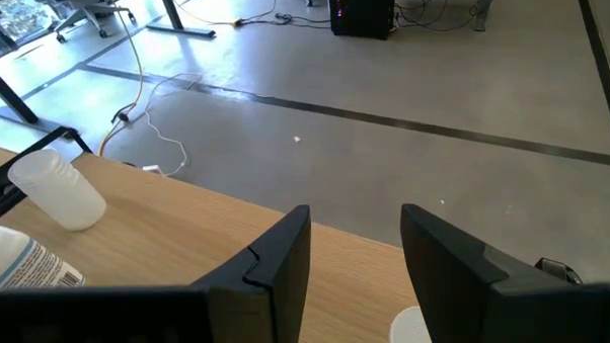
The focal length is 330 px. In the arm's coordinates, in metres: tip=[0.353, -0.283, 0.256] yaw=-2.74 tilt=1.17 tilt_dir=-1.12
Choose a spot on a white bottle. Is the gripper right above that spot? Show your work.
White bottle: at (45, 176)
Where the gripper would land: (369, 338)
Error right in the image ≈ -0.211 m
Error up in the image ≈ 0.085 m
Image right, in the arm's axes = (cos(yaw), sin(yaw)) = (cos(-2.74), sin(-2.74)) = (-0.920, -0.391)
Image up, in the arm's axes = (-sin(yaw), cos(yaw)) = (0.391, -0.920)
Move = error right × image right + error up × image up = -0.211 × (-0.920, -0.391) + 0.085 × (0.391, -0.920) = (0.227, 0.004) m
Target = tip + move = (0.353, -0.283) + (0.227, 0.004) = (0.580, -0.279) m
Distance to move = √(0.227² + 0.004²) = 0.227 m
Lined up (within 0.02 m)? 0.227 ≥ 0.02, so no
